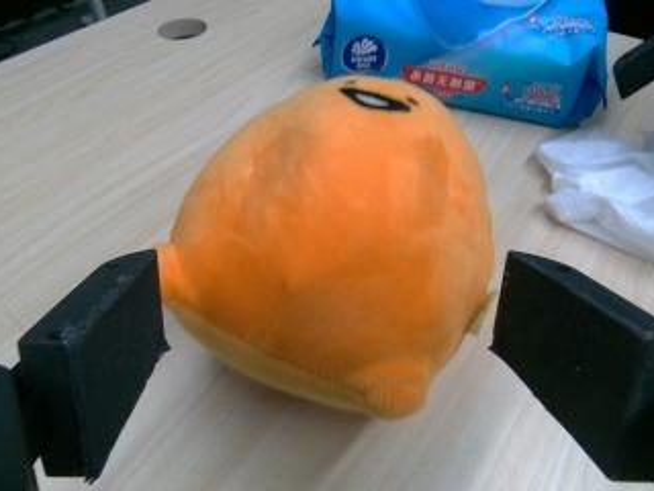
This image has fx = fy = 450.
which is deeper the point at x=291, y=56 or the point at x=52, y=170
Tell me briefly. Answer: It's the point at x=291, y=56.
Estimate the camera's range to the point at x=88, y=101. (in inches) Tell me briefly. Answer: The depth is 13.7 inches.
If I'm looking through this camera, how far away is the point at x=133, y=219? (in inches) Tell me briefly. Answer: It's roughly 10.5 inches from the lens.
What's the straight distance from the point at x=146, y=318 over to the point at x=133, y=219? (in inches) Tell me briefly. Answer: Around 7.8 inches, point to point.
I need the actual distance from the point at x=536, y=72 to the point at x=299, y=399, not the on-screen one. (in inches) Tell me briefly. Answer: The distance is about 10.5 inches.
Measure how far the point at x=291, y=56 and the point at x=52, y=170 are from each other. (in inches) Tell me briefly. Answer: They're about 8.9 inches apart.
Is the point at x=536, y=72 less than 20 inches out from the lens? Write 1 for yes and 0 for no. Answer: 1
